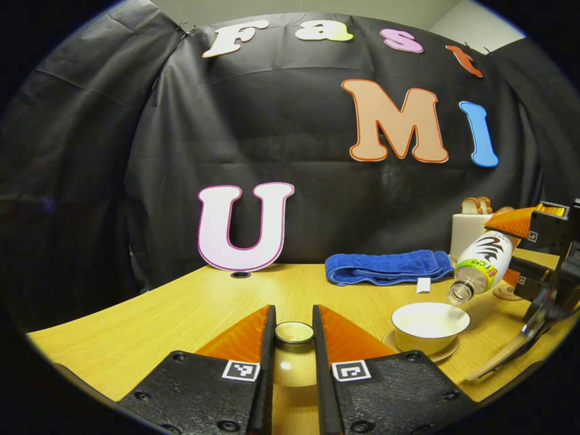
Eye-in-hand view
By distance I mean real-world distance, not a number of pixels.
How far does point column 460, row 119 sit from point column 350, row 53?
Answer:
45.1 centimeters
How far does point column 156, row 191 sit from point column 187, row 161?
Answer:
14.5 centimeters
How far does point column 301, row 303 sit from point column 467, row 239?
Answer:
46.1 centimeters
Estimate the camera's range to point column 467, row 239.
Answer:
41.6 centimeters
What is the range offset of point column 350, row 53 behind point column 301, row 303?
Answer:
15.7 centimeters
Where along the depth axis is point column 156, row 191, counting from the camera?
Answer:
50.1 centimeters
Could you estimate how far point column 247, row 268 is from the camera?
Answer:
54.2 centimeters
